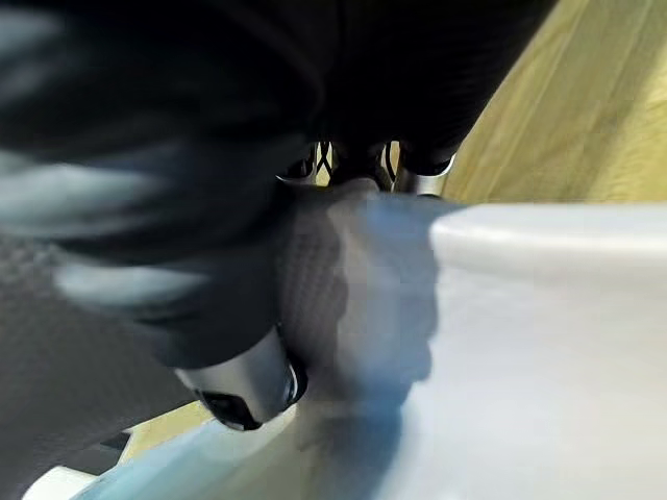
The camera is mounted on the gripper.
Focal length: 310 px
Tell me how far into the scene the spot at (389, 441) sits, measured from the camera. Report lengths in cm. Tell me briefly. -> It's 8.5cm away.
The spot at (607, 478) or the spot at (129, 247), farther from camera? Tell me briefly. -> It's the spot at (607, 478).
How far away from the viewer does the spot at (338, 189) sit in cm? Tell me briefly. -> The camera is 7.8cm from the spot at (338, 189).
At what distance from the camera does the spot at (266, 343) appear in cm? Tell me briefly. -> Estimated at 6.8cm.
